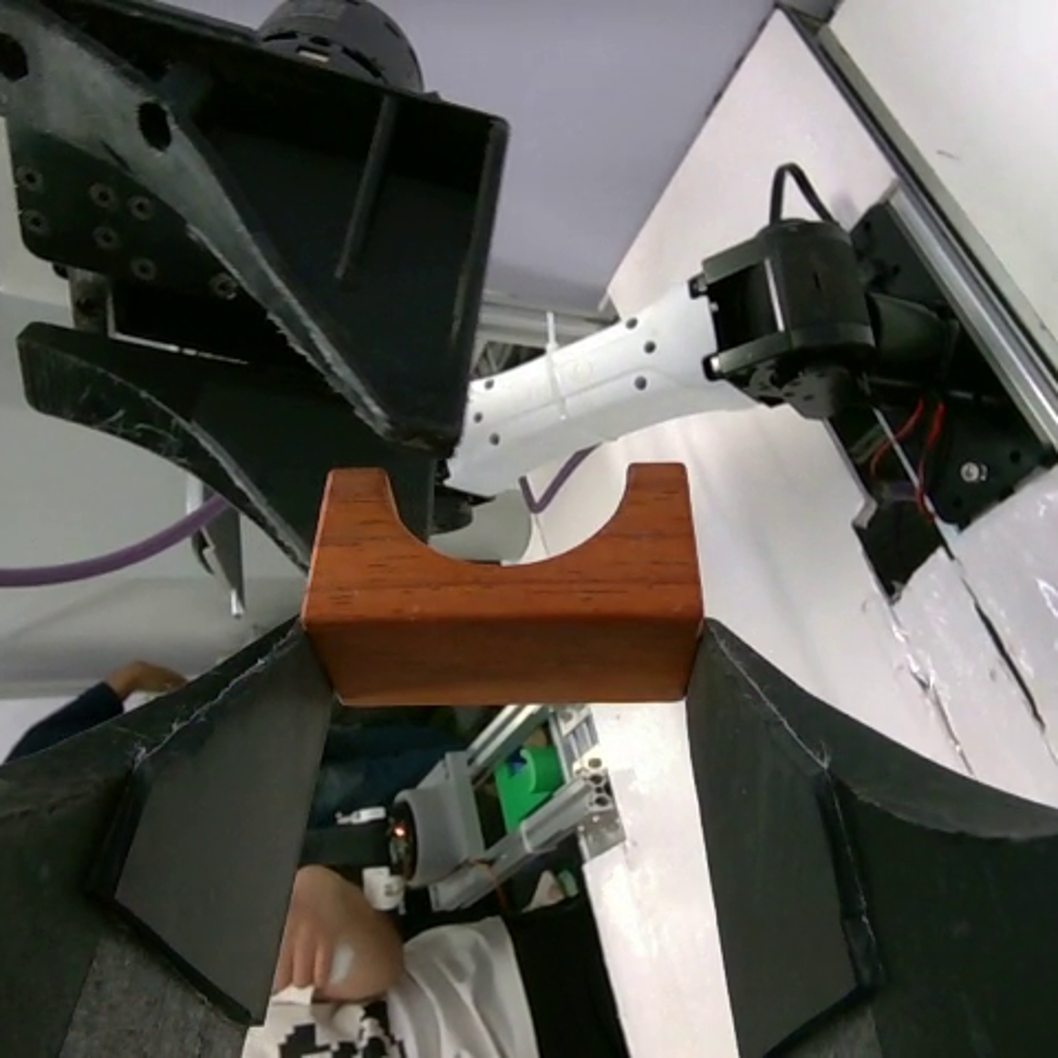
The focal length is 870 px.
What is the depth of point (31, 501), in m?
2.416
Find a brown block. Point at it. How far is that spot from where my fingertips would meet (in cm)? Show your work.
Where the fingertips would meet: pixel (507, 634), depth: about 14.9 cm
Brown block: pixel (413, 627), depth: about 12.5 cm
Forward = object depth - fingertip depth = 12.5 - 14.9 = -2.4 cm
Right of the fingertips: about -1.3 cm
Down from the fingertips: about -0.4 cm
Straight-line distance = sqrt(forward^2 + right^2 + down^2) = sqrt((-2.4)^2 + (-1.3)^2 + (-0.4)^2) = 2.8 cm
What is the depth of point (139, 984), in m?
0.079
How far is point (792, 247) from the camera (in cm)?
41.7
